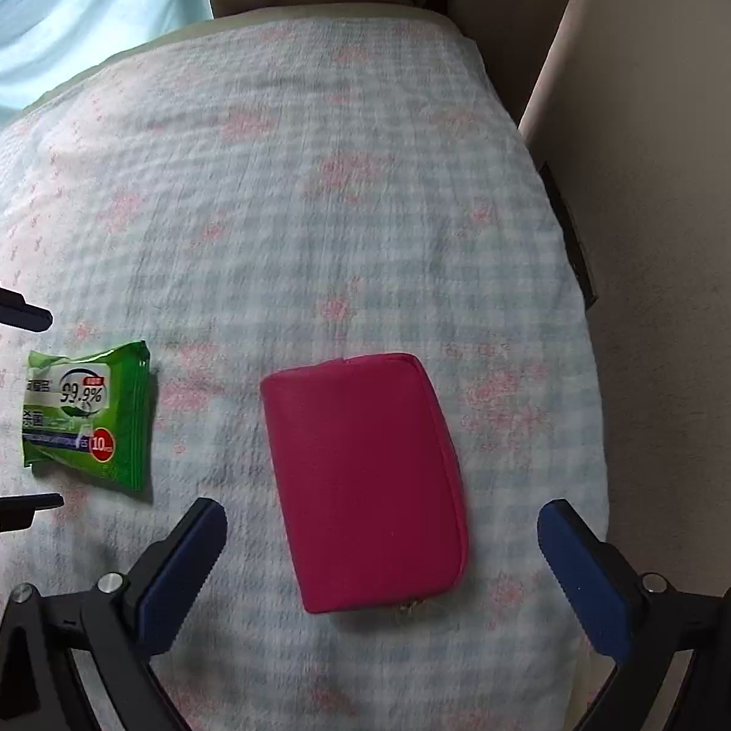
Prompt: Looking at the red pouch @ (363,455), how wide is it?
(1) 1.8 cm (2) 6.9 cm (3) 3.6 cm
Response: 2

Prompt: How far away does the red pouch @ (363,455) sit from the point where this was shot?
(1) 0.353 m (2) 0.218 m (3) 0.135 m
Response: 3

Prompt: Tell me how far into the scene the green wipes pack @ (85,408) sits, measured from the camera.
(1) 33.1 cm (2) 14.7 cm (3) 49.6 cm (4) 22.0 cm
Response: 2

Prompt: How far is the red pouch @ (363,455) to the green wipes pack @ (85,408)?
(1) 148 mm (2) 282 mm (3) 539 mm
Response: 1

